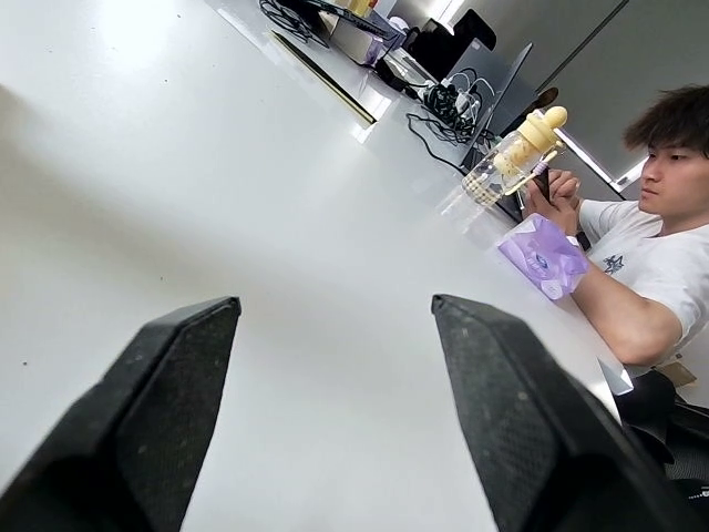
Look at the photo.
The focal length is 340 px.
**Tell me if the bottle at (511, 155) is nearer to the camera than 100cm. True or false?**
true

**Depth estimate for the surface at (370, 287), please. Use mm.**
265mm

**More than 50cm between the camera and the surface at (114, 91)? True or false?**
false

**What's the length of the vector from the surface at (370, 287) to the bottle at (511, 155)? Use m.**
0.473m

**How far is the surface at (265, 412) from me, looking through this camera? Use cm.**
15.4cm

